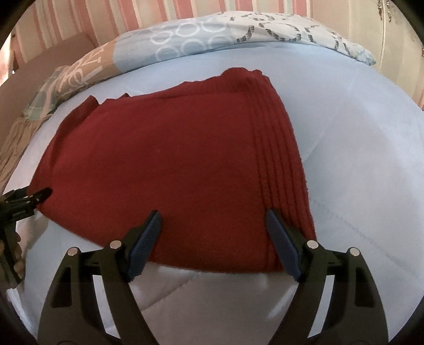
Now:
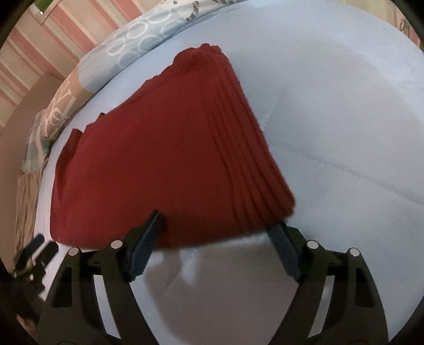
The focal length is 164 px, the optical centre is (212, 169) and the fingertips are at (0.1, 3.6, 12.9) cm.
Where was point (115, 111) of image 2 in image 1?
[142, 98]
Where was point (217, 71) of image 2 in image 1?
[270, 102]
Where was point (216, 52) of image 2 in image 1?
[268, 83]
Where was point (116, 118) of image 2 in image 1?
[142, 106]
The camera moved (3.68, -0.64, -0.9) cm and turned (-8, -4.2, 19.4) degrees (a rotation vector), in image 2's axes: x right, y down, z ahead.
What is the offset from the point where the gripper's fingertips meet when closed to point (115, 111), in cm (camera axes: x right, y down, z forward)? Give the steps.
Same point in image 1: (142, 98)
Lens distortion: too large to triangulate
Estimated depth ≈ 24.3 cm
Right of the camera ≈ -17.4 cm
Down from the camera ≈ -10.5 cm
From the fingertips = (right, down, depth) - fingertips = (-17.4, -10.5, 24.3) - (0.1, 3.6, 12.9) = (-17.5, -14.1, 11.4) cm
Between the fingers? no
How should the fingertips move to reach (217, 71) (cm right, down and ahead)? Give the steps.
Same point in image 1: (270, 102)
Lens distortion: too large to triangulate
Estimated depth ≈ 15.6 cm
Right of the camera ≈ 0.6 cm
Down from the camera ≈ -10.7 cm
From the fingertips = (right, down, depth) - fingertips = (0.6, -10.7, 15.6) - (0.1, 3.6, 12.9) = (0.5, -14.3, 2.7) cm
Between the fingers? no
